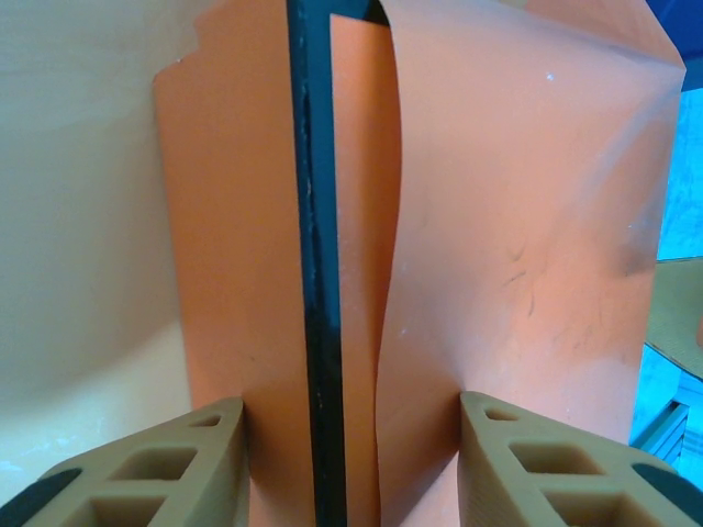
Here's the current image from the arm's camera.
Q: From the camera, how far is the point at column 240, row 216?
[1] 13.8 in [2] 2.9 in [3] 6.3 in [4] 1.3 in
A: 2
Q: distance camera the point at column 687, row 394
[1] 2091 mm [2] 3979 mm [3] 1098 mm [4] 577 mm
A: 4
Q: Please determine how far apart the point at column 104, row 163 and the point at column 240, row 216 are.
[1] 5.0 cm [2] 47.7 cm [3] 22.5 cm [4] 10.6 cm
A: 1
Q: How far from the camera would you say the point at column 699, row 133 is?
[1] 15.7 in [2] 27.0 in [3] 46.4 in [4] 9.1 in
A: 1
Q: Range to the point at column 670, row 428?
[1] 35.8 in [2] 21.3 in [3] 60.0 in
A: 2
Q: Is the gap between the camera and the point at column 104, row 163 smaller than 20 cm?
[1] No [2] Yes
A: 2
